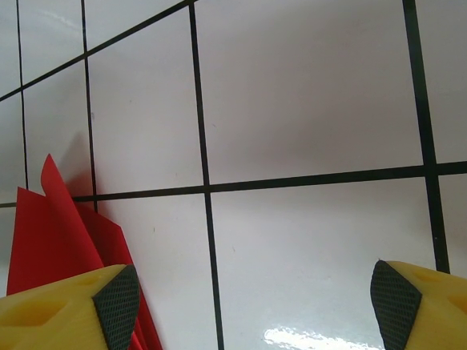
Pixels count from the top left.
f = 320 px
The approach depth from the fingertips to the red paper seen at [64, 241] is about 107 mm.
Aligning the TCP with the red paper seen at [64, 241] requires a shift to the left.
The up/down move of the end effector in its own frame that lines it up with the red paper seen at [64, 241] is 78 mm down.
